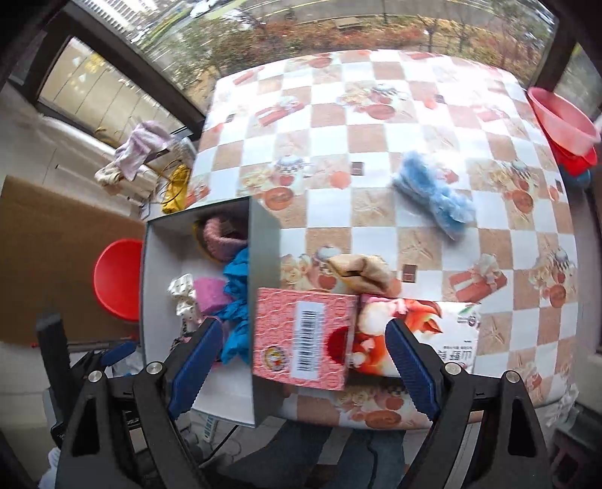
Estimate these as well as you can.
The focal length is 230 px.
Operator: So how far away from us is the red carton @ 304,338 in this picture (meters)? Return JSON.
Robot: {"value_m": 0.171}
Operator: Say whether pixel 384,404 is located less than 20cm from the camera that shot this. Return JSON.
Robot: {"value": false}
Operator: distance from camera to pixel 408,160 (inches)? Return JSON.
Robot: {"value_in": 10.7}
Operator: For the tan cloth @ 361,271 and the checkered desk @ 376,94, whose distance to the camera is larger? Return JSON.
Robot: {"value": "checkered desk"}
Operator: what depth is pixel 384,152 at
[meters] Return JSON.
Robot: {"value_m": 0.331}
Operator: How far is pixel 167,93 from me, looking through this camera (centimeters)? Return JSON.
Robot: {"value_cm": 69.0}
